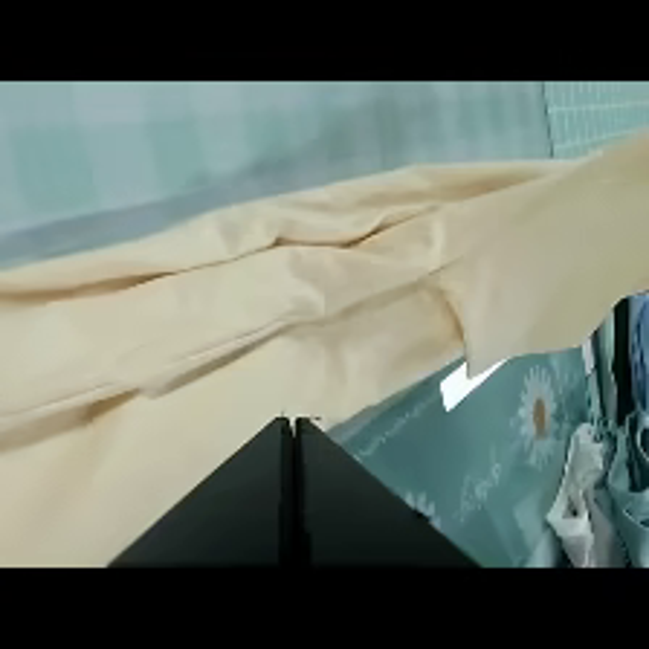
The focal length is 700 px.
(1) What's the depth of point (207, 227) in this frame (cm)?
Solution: Roughly 38.9cm.
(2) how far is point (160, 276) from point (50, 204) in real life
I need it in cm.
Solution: 7.1cm or so.
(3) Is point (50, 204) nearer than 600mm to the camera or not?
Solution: Yep.
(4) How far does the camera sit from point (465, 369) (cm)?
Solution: Approximately 63.5cm.
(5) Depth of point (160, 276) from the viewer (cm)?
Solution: 37.0cm.
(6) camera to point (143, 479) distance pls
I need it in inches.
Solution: 13.6in, roughly.
